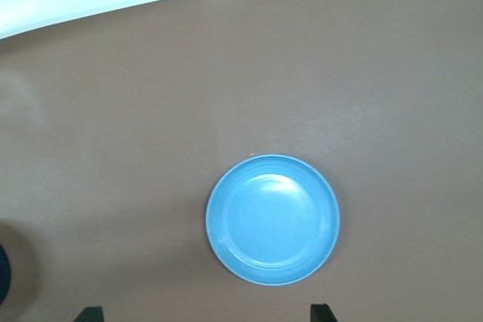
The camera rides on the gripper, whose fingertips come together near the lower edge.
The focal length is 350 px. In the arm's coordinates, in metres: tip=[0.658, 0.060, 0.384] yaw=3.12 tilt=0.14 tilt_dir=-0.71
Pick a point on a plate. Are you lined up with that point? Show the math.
Plate: pixel (274, 217)
Going straight down, the gripper lands at: (248, 215)
Offset right in the picture ≈ 0.040 m
Offset up in the picture ≈ -0.003 m
Picture right, in the arm's axes = (cos(yaw), sin(yaw)) = (cos(3.12), sin(3.12)) = (-1.000, 0.022)
Picture up, in the arm's axes = (-sin(yaw), cos(yaw)) = (-0.022, -1.000)
Move = offset right × picture right + offset up × picture up = 0.040 × (-1.000, 0.022) + (-0.003) × (-0.022, -1.000) = (-0.040, 0.004) m
New position = tip + move = (0.658, 0.060) + (-0.040, 0.004) = (0.618, 0.064) m
Length of the move = √((-0.040)² + 0.004²) = 0.040 m
Lined up (within 0.02 m)? 0.040 ≥ 0.02, so no
